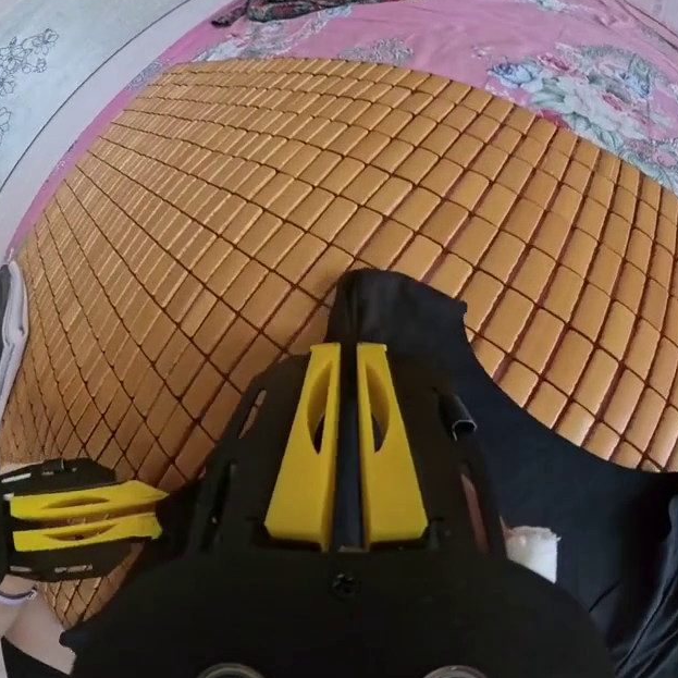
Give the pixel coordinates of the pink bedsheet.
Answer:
(497,45)

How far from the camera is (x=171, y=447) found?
0.195m

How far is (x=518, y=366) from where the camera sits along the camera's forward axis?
0.159 m

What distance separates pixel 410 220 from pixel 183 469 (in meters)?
0.235

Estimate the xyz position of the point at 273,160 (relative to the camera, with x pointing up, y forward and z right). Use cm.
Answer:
(16.1, 24.7, -5.9)

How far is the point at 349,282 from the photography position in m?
0.186

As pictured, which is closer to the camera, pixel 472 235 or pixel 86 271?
pixel 472 235

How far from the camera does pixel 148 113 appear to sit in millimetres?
378

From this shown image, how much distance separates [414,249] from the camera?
0.631 ft

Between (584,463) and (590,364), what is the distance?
5.9cm

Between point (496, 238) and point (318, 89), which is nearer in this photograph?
point (496, 238)

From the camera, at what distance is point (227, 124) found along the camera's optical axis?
0.290 m

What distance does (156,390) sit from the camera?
0.211 m

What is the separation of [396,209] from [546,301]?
0.388 ft

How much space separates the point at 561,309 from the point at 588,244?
2.38 inches

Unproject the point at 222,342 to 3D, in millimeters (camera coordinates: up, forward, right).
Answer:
(-2, 207, -82)

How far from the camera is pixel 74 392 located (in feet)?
0.782

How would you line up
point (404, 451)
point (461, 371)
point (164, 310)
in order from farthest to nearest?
point (164, 310), point (461, 371), point (404, 451)
